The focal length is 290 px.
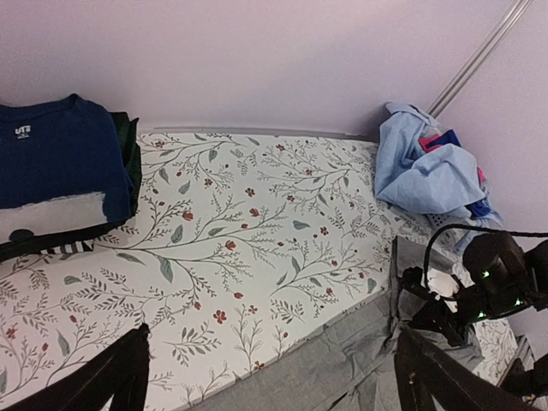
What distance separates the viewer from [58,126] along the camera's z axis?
0.293 m

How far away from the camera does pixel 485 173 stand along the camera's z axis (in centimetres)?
68.8

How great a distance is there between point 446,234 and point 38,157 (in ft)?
2.532

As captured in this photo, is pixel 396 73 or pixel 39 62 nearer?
pixel 39 62

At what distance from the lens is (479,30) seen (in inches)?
21.48

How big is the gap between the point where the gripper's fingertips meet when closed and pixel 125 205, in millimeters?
259

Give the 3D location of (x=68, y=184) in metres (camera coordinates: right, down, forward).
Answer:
(-0.217, -0.018, 0.260)

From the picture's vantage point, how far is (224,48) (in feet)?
1.368

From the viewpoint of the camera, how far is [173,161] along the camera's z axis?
17.82 inches

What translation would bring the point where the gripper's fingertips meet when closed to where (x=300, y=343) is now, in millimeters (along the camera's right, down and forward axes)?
(39, 139, 265)

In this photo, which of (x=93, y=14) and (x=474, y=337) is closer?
(x=93, y=14)

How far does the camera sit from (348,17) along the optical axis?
0.438m

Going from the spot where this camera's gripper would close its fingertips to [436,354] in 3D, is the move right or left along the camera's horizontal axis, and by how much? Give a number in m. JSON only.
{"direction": "right", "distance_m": 0.049}

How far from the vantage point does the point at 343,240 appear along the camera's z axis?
49.9cm

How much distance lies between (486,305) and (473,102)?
0.656 meters

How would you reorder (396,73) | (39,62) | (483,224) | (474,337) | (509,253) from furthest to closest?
(396,73) > (483,224) > (474,337) > (39,62) > (509,253)

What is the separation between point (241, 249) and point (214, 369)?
0.561 ft

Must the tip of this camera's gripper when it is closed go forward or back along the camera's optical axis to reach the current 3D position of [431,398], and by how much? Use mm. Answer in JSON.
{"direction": "back", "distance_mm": 21}

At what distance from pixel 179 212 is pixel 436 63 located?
704 millimetres

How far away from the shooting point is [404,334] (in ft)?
0.292

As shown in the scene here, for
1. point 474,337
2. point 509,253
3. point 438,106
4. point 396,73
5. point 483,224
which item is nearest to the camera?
point 509,253

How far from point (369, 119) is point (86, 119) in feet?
2.161

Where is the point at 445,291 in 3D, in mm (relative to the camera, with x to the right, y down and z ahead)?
(251, 130, 356)

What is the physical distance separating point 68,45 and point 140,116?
184 mm

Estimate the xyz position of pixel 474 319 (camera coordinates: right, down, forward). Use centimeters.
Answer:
(28.8, 16.7, 32.1)

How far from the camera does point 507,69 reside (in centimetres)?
57.3

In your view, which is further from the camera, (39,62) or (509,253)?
(39,62)
